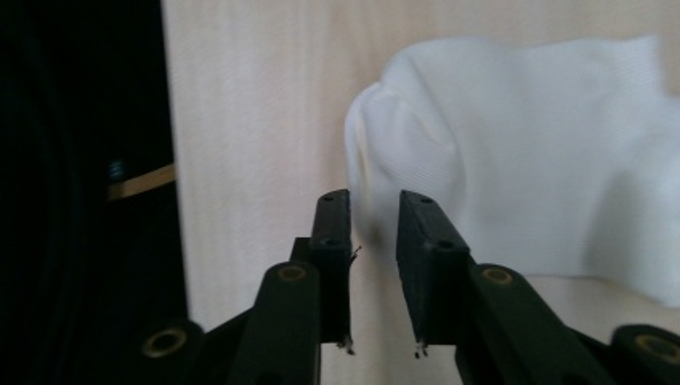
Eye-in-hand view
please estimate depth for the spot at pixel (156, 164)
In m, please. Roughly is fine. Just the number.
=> 0.24
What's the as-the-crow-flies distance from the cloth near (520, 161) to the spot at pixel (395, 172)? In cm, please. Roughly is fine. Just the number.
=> 6
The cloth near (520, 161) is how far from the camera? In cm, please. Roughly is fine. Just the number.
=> 13
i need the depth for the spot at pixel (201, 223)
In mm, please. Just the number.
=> 139
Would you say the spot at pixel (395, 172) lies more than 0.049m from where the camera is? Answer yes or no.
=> Yes.
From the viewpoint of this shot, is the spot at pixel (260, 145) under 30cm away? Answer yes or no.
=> Yes.
